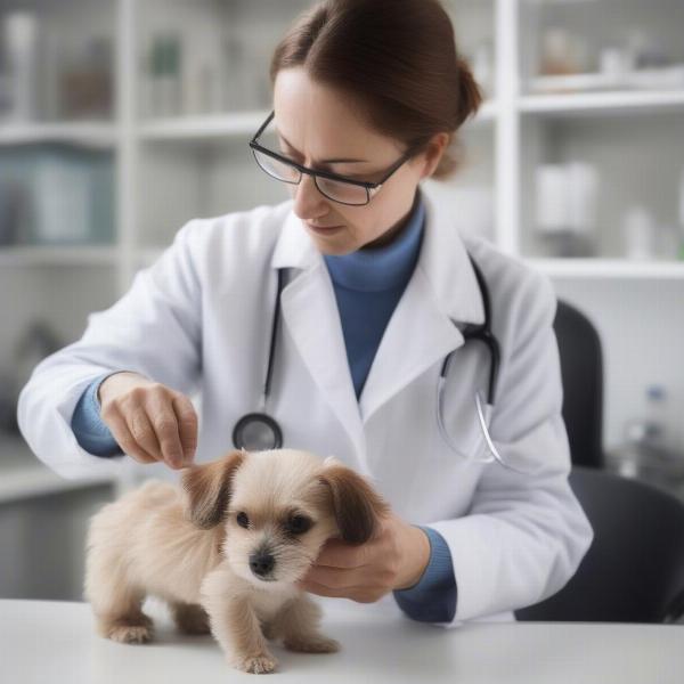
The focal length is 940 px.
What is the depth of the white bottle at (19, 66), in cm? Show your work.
Edges: (20, 11), (17, 120)
True span ≈ 29.8 cm
Span in the image = √((20 − 17)² + (120 − 11)²) = 109 px
Depth = focal length × true span ÷ span in the image = 940 × 29.8 ÷ 109 = 257.0 cm
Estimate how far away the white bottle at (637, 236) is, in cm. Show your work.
Edges: (639, 206), (639, 260)
True span ≈ 13.0 cm
Span in the image = 260 − 206 = 54 px
Depth = focal length × true span ÷ span in the image = 940 × 13.0 ÷ 54 = 226.3 cm
